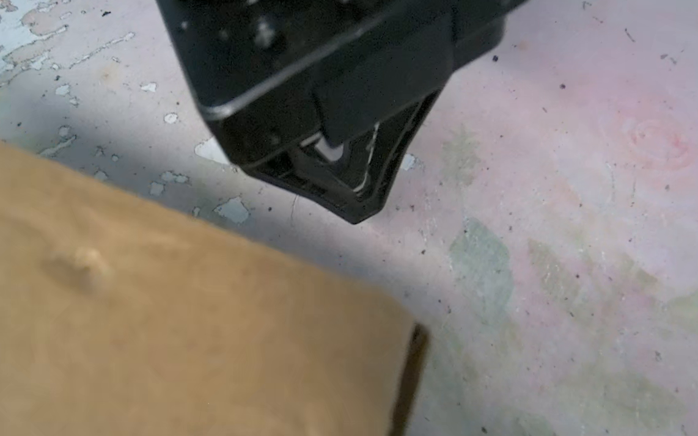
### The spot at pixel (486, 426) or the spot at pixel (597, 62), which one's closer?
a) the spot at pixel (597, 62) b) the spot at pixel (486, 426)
b) the spot at pixel (486, 426)

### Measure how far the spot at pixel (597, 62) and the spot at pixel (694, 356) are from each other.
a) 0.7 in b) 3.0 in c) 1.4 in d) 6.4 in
d) 6.4 in

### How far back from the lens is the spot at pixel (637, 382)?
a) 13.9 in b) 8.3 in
b) 8.3 in

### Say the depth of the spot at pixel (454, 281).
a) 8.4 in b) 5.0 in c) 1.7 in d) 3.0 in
a) 8.4 in

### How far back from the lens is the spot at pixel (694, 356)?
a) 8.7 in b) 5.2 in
a) 8.7 in

